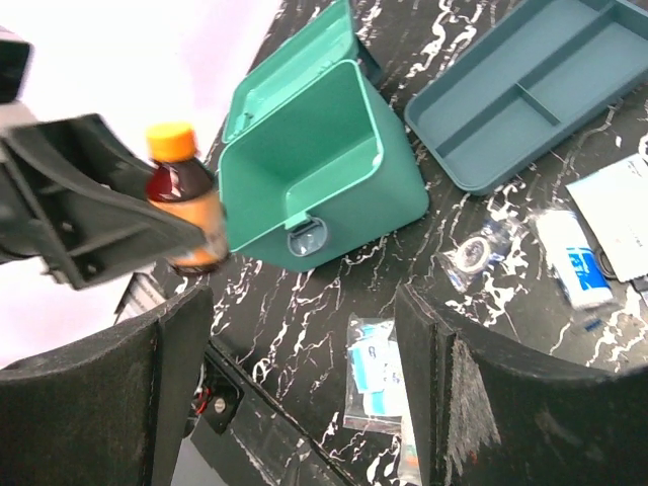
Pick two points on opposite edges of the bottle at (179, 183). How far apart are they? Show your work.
Real size ≈ 10.0 cm
Edge pixels: (165, 123), (202, 274)
Size in pixels = √((202 - 165)² + (274 - 123)²) = 155 px
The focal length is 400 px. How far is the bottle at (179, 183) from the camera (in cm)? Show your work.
Depth = focal length × real size / size in pixels = 400 × 10.0 / 155 = 25.8 cm
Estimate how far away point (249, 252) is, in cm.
44.9
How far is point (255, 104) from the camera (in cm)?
60.5
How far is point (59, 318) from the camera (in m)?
0.735
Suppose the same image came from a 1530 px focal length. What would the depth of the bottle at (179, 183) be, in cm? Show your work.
Depth = focal length × real size / size in pixels = 1530 × 10.0 / 155 = 98.7 cm
